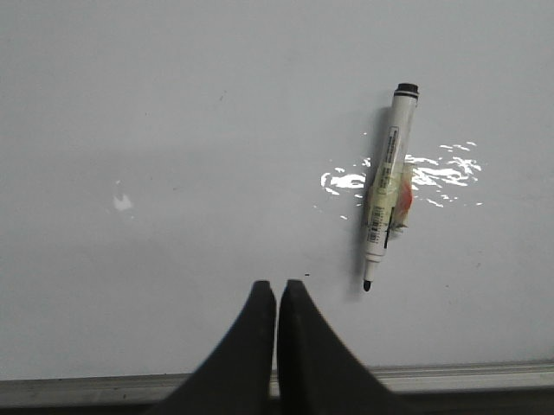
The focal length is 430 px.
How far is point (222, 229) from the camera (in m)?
0.30
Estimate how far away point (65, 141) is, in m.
0.30
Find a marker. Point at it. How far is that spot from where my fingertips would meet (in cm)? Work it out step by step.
Where the fingertips would meet: pixel (276, 311), depth ≈ 11.6 cm
Marker: pixel (385, 188), depth ≈ 27.2 cm
Forward = object depth − fingertip depth = 27.2 − 11.6 = 15.6 cm
Right of the fingertips ≈ 6.9 cm
Down from the fingertips ≈ -3.4 cm
Straight-line distance = √(forward² + right² + down²) = √(15.6² + 6.9² + (-3.4)²) = 17.4 cm
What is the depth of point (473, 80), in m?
0.29
